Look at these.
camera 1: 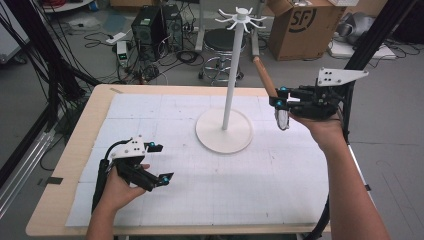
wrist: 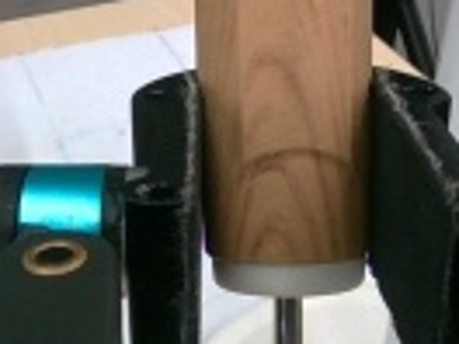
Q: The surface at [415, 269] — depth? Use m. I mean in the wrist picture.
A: Approx. 0.086 metres.
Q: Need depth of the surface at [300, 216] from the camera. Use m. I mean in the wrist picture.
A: Approx. 0.096 metres.
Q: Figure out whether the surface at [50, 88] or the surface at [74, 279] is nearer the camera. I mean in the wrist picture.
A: The surface at [74, 279].
